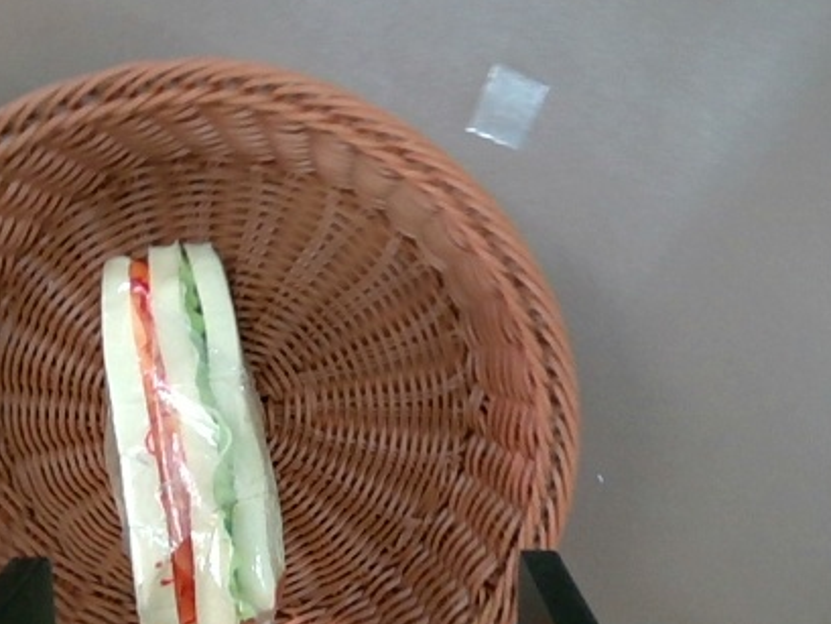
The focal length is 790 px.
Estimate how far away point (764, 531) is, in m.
0.373
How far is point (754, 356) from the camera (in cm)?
35.6
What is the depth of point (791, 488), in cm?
36.8
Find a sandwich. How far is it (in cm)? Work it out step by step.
Pixel: (187, 450)
Edge pixels: (114, 460), (260, 434)
Size in the image = √((260 − 114)² + (460 − 434)²) = 148 px
Real size ≈ 5.2 cm
Depth = focal length × real size / size in the image = 790 × 5.2 / 148 = 27.8 cm
